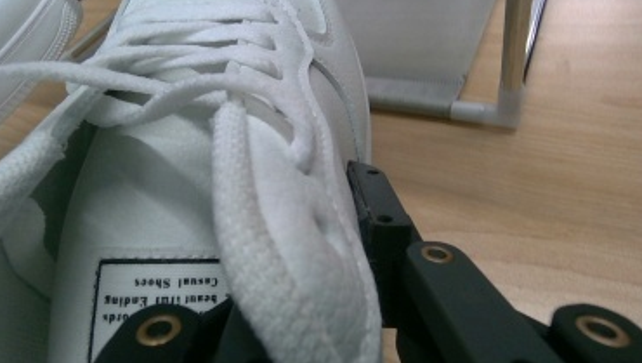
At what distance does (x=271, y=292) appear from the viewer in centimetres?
5.6

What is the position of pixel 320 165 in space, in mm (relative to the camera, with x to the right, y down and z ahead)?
(0, -3, 81)

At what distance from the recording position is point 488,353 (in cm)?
5.2

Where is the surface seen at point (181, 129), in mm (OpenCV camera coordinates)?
(-35, -13, 93)

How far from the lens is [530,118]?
0.210m

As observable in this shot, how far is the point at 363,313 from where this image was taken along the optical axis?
0.061m

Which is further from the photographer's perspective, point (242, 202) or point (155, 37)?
point (155, 37)

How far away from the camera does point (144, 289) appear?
0.085 metres

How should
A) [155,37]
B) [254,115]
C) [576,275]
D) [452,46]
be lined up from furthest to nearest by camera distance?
[452,46], [576,275], [155,37], [254,115]

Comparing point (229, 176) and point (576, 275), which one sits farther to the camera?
point (576, 275)

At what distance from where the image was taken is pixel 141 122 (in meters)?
0.092

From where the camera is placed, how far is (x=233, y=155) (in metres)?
0.070

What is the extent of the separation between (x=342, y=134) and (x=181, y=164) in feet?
0.174

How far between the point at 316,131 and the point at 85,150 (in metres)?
0.063

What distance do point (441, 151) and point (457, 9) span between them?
0.140 meters

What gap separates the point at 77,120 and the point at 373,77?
0.680ft

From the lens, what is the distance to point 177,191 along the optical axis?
0.092m
